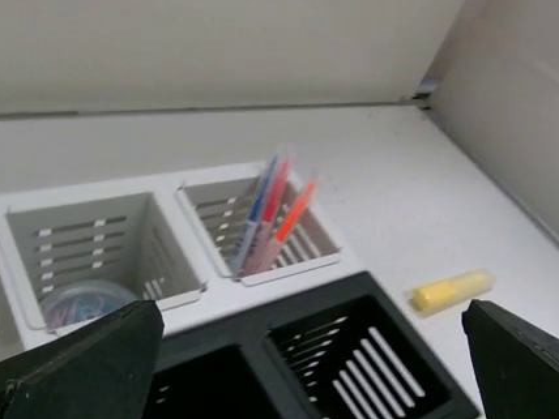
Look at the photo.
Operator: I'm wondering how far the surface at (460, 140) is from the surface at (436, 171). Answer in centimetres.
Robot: 18.5
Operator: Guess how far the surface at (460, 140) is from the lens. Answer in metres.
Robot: 0.829
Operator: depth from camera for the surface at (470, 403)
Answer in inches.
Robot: 10.1
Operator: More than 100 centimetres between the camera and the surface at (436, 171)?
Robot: no
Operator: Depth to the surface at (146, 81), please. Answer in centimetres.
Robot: 58.5
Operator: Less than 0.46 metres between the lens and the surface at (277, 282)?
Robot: yes
